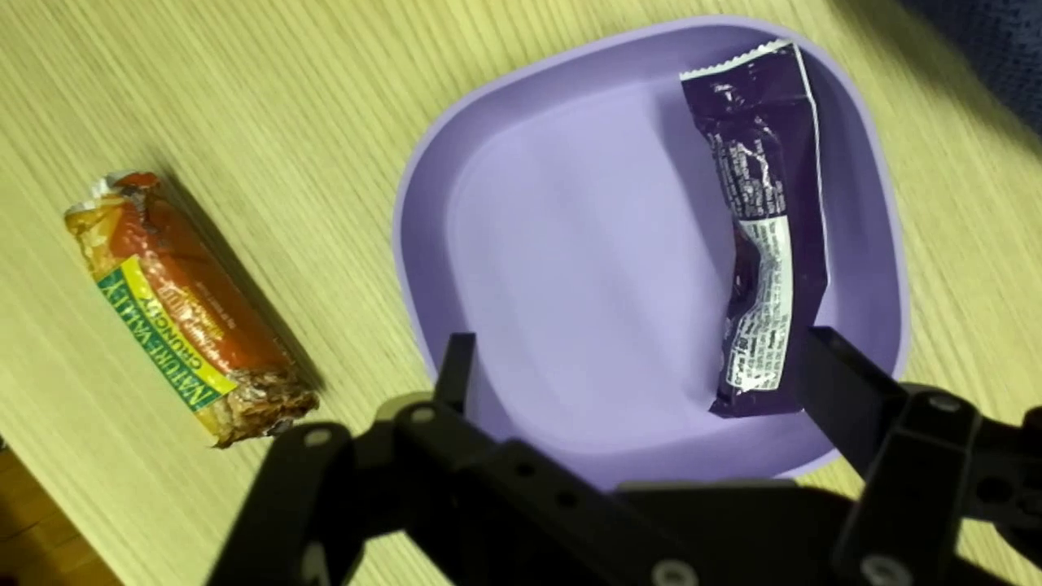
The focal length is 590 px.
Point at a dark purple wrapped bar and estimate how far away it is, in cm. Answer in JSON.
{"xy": [757, 163], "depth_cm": 20.7}
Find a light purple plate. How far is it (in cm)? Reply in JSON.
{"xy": [570, 245], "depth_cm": 25.3}
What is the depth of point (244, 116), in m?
0.249
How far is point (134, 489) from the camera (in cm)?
28.9
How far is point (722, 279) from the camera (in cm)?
25.1
